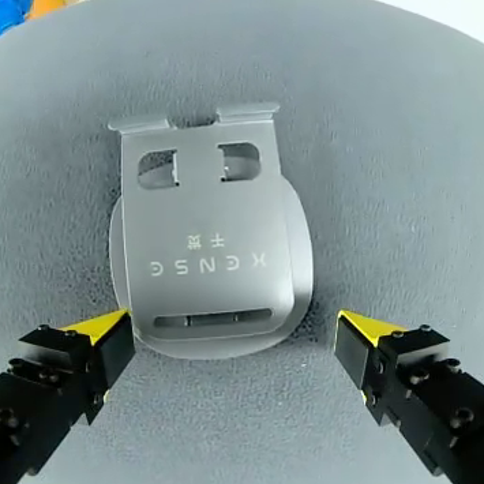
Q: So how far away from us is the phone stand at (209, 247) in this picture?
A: 98 mm.
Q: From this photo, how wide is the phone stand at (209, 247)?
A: 82 mm.
